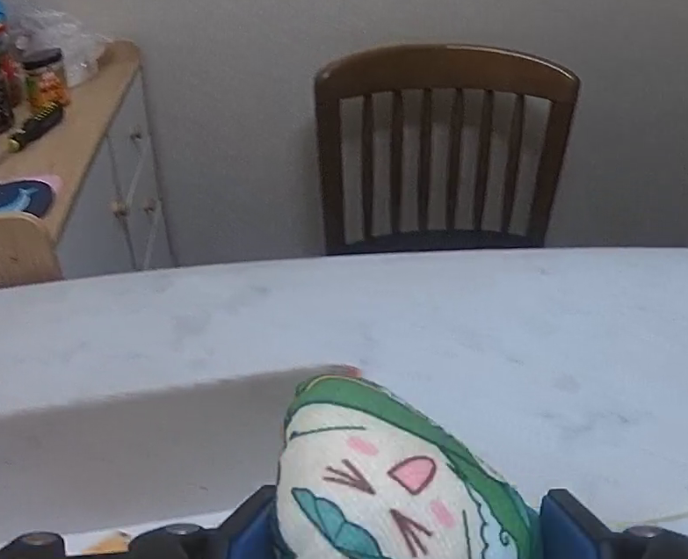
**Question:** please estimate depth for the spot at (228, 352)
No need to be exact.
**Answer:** 0.50 m

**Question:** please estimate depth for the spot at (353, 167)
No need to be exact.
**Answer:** 1.15 m

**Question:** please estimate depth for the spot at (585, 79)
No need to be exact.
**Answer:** 1.18 m

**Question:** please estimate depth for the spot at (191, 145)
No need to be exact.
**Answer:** 1.18 m

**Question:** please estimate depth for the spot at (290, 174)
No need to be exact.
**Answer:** 1.24 m

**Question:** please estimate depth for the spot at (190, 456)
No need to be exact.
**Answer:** 0.35 m

